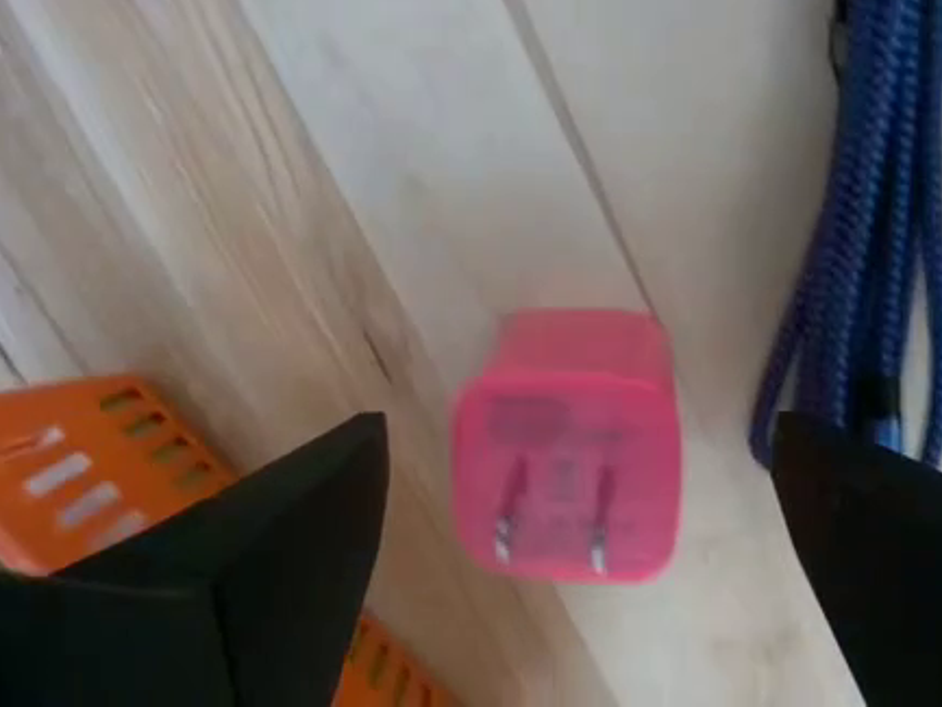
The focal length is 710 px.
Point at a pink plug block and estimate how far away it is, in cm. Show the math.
Location: (562, 447)
Edges: (453, 445), (682, 445)
Apparent size = 682 - 453 = 229 px
Real size ≈ 3.4 cm
Distance = focal length * real size / apparent size = 710 * 3.4 / 229 = 10.5 cm
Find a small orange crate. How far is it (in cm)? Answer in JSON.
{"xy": [18, 466], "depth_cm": 11.3}
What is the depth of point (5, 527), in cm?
10.3
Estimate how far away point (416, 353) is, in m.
0.145
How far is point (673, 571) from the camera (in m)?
0.150
